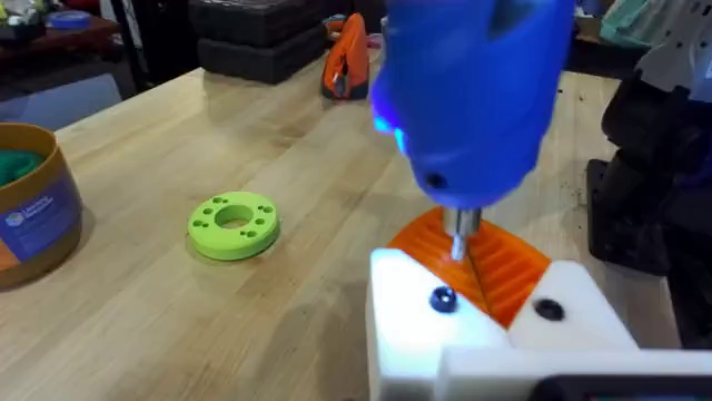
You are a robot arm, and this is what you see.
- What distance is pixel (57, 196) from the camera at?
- Roughly 13.7 in
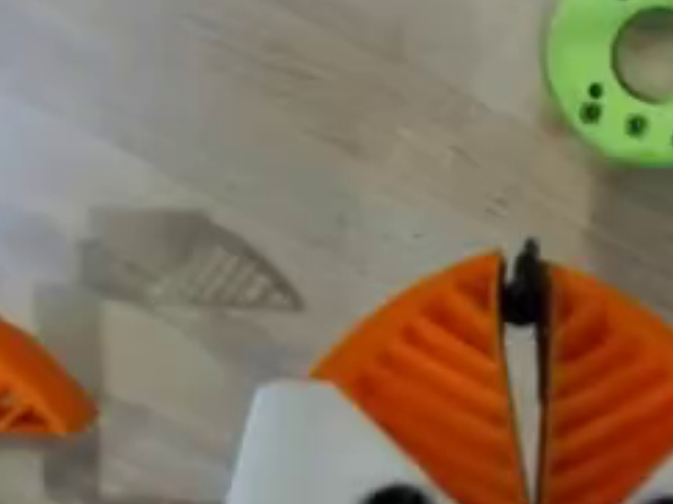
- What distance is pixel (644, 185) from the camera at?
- Roughly 16.1 in
